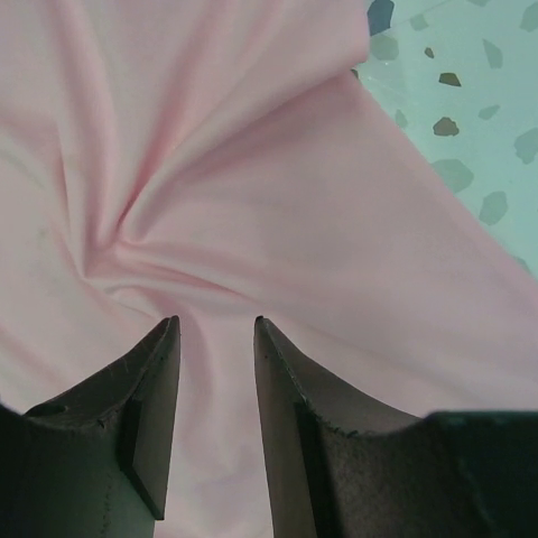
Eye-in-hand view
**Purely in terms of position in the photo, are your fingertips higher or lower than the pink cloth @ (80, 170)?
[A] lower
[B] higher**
A

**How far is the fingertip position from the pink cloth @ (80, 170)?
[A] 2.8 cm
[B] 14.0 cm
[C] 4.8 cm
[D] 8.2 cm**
B

